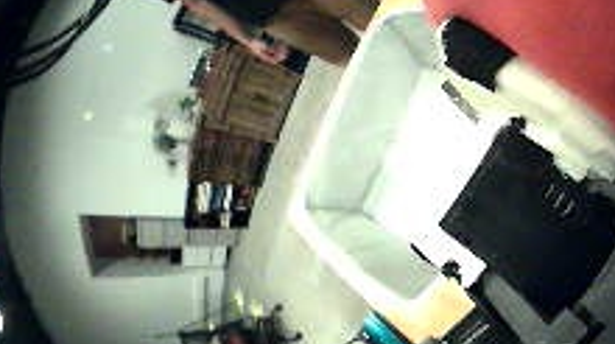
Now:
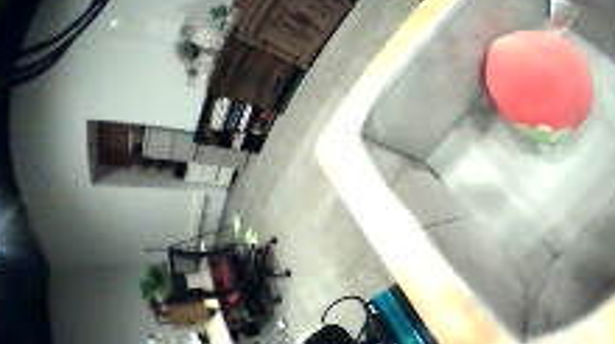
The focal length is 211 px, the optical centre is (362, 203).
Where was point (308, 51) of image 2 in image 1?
[272, 126]
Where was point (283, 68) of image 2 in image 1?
[253, 145]
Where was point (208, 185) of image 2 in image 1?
[205, 267]
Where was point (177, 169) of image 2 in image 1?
[173, 255]
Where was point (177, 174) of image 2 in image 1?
[174, 261]
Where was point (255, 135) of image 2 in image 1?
[240, 211]
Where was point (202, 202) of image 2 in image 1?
[202, 285]
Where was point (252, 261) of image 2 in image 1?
[262, 331]
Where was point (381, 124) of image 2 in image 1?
[314, 191]
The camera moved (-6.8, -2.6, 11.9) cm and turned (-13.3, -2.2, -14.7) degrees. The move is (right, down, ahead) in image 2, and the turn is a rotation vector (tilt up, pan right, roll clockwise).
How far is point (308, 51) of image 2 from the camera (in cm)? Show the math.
In image 1: (272, 126)
Lens distortion: too large to triangulate
Depth ≈ 170.8 cm
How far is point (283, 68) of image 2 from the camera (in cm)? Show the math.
In image 1: (253, 145)
Lens distortion: too large to triangulate
Depth ≈ 177.0 cm
